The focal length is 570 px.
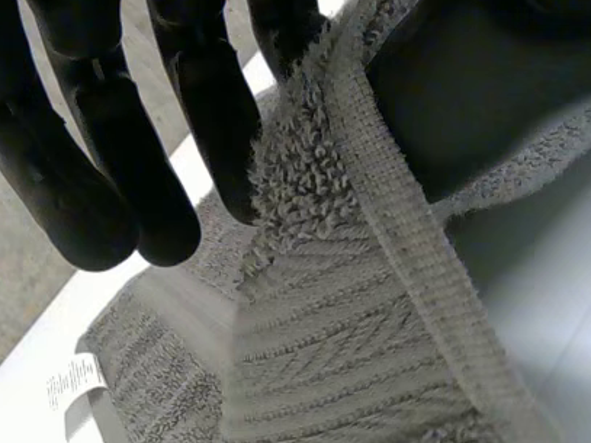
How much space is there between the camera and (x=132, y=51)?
63.6 cm

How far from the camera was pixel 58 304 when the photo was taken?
0.575 meters

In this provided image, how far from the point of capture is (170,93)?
0.658 metres

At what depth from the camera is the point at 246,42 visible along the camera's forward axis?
706 millimetres

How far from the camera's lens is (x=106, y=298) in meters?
0.491

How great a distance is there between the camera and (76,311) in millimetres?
521

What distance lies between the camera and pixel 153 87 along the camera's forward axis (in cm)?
64.9

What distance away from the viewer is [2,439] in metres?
0.427
